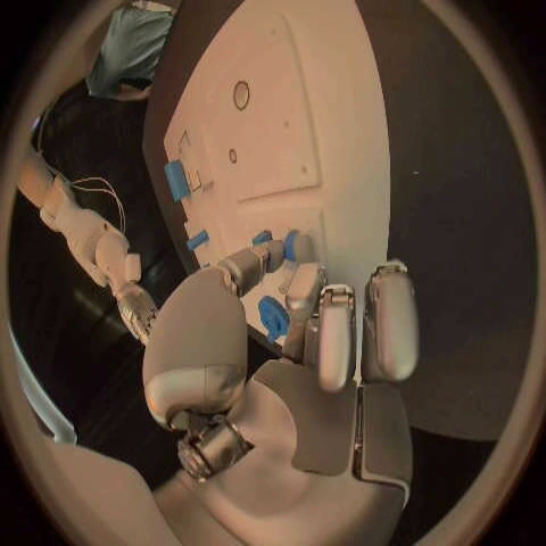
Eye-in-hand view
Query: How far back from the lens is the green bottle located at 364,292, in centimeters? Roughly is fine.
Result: not in the image
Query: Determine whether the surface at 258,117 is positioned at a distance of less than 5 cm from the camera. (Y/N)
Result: N
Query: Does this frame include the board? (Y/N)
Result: Y
